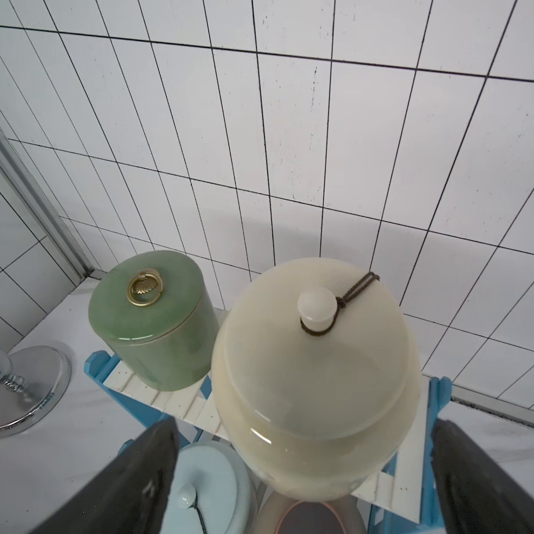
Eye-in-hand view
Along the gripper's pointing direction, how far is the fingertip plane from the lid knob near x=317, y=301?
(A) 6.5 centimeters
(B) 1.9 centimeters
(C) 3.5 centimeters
A
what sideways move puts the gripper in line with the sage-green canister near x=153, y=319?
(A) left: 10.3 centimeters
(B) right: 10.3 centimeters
A
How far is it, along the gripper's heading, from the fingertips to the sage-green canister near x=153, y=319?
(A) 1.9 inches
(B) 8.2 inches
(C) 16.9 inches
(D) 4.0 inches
D
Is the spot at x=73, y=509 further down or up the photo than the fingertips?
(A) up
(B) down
B
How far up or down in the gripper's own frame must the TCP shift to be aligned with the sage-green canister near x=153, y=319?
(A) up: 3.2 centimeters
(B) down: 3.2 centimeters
B
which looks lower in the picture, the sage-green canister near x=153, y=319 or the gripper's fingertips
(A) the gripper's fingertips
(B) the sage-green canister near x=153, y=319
A
